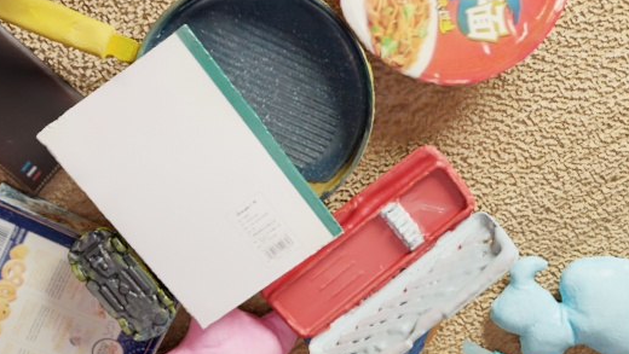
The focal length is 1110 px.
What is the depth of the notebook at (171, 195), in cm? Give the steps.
Edge pixels: (111, 79), (269, 284)
Real span ≈ 20.8 cm
Span in the image = √((269 - 111)² + (284 - 79)²) = 259 px
Depth = focal length × real span / span in the image = 1110 × 20.8 / 259 = 89.1 cm
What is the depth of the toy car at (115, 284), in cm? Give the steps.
Edge pixels: (80, 235), (164, 333)
Real span ≈ 10.7 cm
Span in the image = √((164 - 80)² + (333 - 235)²) = 129 px
Depth = focal length × real span / span in the image = 1110 × 10.7 / 129 = 92.1 cm
